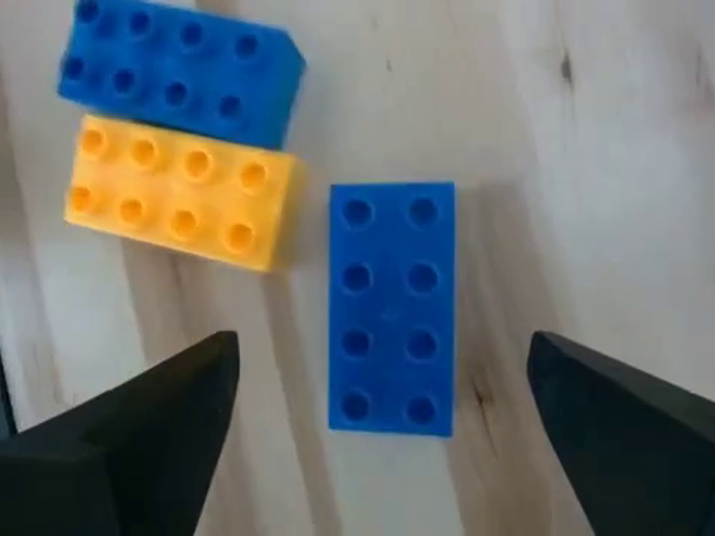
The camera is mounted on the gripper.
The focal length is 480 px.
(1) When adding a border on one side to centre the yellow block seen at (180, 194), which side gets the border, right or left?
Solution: left
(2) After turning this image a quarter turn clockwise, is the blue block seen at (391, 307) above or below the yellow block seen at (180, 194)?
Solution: below
